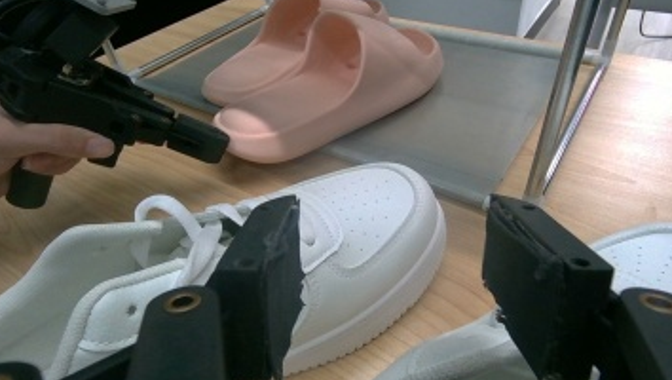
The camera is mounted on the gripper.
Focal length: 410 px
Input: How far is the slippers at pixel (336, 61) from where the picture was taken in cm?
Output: Approx. 41.1cm.
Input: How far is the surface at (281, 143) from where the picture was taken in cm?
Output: Approx. 33.4cm.
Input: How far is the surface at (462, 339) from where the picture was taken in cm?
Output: Approx. 11.9cm.
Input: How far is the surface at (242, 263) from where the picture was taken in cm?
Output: Approx. 7.3cm.
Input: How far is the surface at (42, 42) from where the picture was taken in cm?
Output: Approx. 25.3cm.
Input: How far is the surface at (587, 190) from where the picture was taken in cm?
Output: Approx. 29.0cm.
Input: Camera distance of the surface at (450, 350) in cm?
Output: Approx. 11.4cm.
